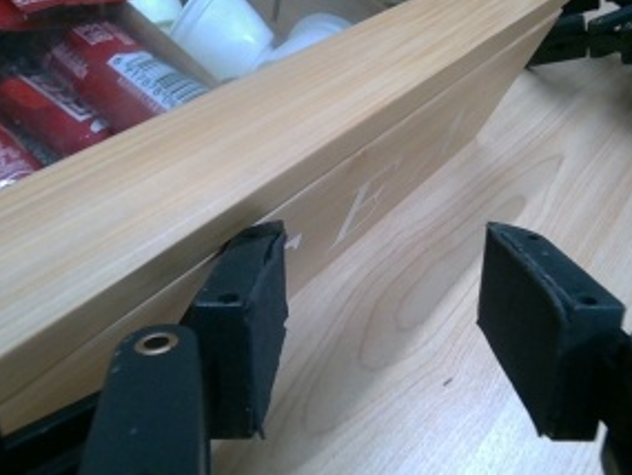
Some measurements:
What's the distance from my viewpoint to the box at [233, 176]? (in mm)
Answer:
Maybe 88 millimeters.
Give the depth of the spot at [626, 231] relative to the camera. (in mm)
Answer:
Somewhere near 239 millimeters.
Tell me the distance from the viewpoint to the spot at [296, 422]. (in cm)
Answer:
Close to 15.2 centimeters.
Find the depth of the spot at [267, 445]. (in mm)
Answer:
147 millimeters, roughly.
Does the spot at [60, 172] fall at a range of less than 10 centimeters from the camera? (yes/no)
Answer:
Yes.
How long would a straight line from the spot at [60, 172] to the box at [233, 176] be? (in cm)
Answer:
Close to 2.8 centimeters.
